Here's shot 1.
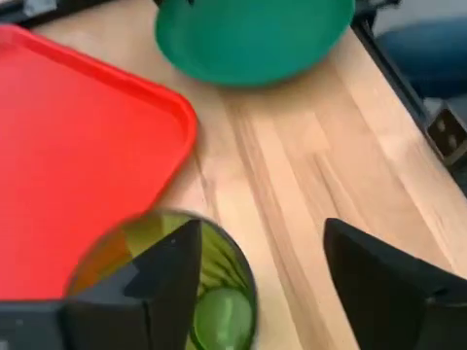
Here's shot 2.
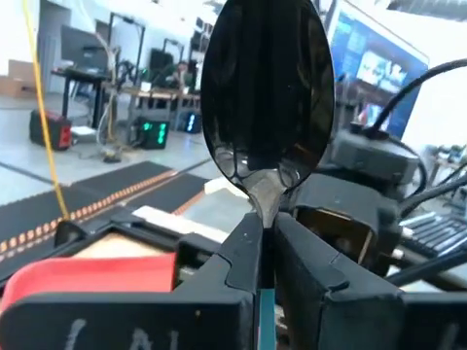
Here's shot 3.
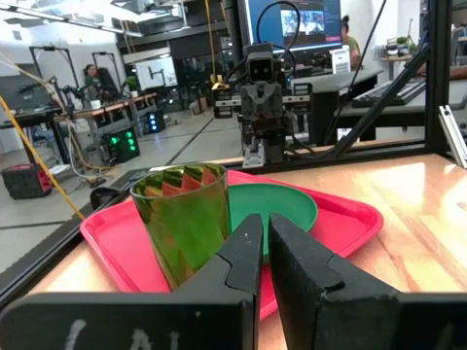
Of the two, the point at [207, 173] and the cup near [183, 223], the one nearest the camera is the cup near [183, 223].
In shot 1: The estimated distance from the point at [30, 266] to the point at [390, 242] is 35.7 cm.
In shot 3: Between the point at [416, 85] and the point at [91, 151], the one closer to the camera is the point at [416, 85].
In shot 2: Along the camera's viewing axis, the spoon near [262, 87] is 9.2 cm out.
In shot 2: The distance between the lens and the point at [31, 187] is 273.4 cm.
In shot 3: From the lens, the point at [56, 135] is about 440.5 cm away.
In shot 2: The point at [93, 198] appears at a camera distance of 277.6 cm.
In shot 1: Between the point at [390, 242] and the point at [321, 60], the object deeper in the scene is the point at [321, 60].
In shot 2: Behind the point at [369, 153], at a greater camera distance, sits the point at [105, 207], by 244.1 cm.
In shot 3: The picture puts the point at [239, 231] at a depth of 9.1 cm.
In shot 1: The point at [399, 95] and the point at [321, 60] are 9.9 cm apart.
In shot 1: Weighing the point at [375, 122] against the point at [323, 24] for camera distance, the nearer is the point at [375, 122].
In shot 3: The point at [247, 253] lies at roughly 7.6 cm from the camera.
